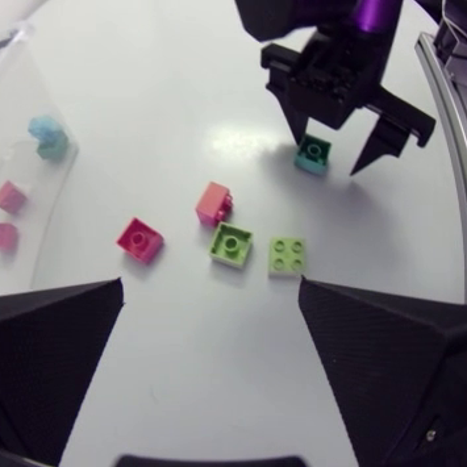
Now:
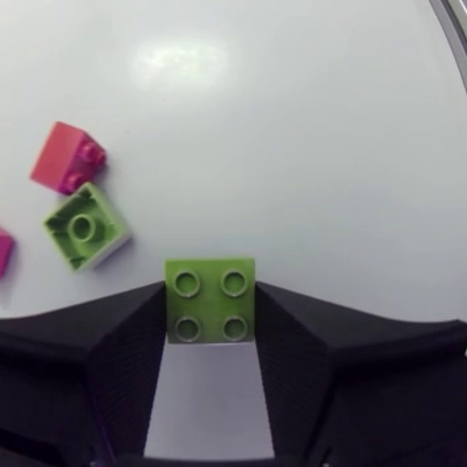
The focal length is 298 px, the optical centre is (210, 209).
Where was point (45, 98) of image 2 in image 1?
[193, 164]
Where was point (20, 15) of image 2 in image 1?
[169, 101]
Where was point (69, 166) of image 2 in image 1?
[219, 206]
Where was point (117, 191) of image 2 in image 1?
[236, 226]
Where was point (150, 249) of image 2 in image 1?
[251, 259]
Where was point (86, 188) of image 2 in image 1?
[225, 219]
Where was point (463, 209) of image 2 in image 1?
[442, 261]
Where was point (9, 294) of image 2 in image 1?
[149, 275]
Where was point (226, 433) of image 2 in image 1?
[274, 384]
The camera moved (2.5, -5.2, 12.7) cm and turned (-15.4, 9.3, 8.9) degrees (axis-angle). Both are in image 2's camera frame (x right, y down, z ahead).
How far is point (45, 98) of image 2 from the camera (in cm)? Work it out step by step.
In image 1: (193, 164)
Lens distortion: too large to triangulate
Estimated depth ≈ 16.2 cm
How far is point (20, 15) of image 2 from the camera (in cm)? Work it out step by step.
In image 1: (169, 101)
Lens distortion: too large to triangulate
Estimated depth ≈ 17.2 cm
